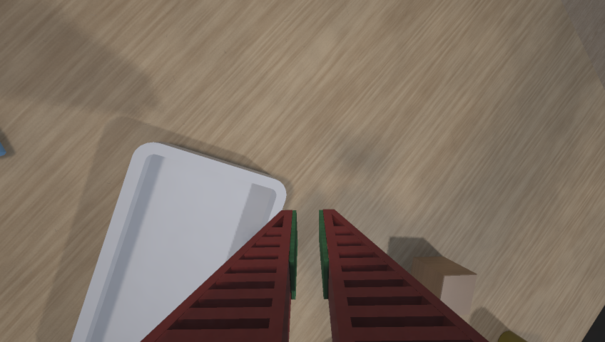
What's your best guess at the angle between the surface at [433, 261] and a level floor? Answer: 90°
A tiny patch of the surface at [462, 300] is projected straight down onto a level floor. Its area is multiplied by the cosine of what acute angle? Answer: 0°
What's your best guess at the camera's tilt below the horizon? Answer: 71°
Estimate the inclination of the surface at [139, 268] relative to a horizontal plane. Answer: 0°
